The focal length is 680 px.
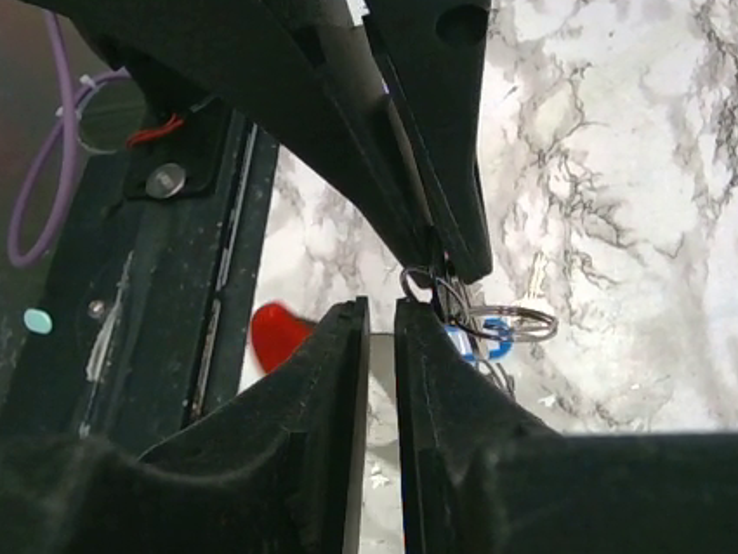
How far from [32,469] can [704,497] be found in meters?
0.031

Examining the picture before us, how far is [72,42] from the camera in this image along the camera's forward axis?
611 mm

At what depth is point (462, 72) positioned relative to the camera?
10.6 cm

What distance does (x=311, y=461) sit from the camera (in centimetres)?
8.2

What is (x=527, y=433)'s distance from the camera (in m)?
0.076

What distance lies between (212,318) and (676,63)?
34.7 cm

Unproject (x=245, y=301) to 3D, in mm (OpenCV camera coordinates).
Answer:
(-77, 15, 436)

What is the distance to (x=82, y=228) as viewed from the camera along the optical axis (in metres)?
0.496

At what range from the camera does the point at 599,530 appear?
30 millimetres

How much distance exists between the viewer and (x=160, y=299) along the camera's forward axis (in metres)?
0.450

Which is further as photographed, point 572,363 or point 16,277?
point 16,277

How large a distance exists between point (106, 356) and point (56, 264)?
0.307ft

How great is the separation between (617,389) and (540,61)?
24.1 cm

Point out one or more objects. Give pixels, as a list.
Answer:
- keyring (433, 282)

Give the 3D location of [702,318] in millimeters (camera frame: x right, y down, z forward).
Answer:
(176, 22, 350)

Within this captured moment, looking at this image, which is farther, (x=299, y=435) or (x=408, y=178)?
(x=408, y=178)

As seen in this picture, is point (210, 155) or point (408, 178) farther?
point (210, 155)

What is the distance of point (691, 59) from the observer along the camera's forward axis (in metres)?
0.431
